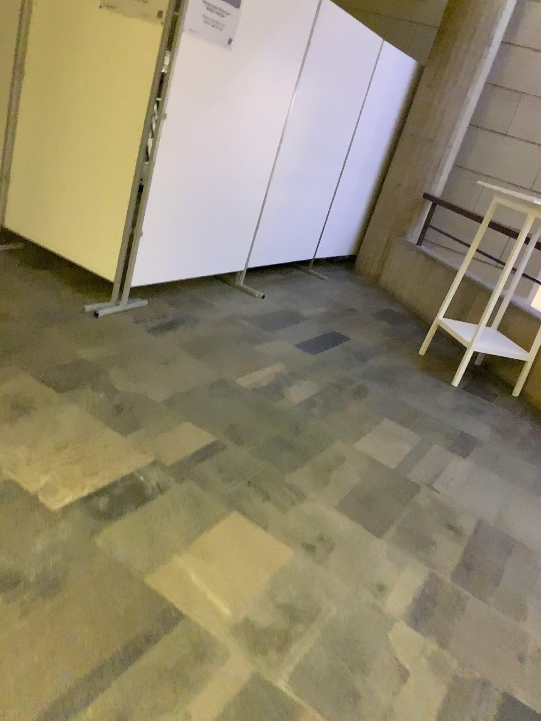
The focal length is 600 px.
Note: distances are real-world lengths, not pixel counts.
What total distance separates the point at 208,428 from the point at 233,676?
114cm

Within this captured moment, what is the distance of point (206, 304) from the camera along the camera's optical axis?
383cm

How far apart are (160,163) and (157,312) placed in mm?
842

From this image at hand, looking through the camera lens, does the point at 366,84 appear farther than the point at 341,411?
Yes

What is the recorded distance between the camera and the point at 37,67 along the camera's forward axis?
328cm

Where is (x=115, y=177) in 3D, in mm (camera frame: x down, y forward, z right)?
(-932, 3178, -819)

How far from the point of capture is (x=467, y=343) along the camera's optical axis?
3.87m

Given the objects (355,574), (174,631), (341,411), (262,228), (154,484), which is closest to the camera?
(174,631)

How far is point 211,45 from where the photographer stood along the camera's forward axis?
305cm

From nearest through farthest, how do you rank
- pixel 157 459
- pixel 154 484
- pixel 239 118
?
pixel 154 484, pixel 157 459, pixel 239 118

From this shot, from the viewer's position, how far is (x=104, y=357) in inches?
109

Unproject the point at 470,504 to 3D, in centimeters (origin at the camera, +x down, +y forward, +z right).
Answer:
(63, 251, 84)

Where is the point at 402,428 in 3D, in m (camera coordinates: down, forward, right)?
(0.38, 3.01, 0.67)

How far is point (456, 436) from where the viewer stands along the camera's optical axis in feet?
10.2

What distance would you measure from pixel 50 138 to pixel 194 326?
4.32 feet

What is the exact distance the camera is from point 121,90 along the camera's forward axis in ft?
9.99

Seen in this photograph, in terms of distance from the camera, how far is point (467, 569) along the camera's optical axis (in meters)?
2.10

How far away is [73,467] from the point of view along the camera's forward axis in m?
1.99

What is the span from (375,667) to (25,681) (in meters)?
0.87

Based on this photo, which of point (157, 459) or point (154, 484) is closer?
point (154, 484)

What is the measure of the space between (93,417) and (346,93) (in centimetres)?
343

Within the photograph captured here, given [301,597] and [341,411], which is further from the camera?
[341,411]

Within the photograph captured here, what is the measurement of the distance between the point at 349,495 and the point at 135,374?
110cm
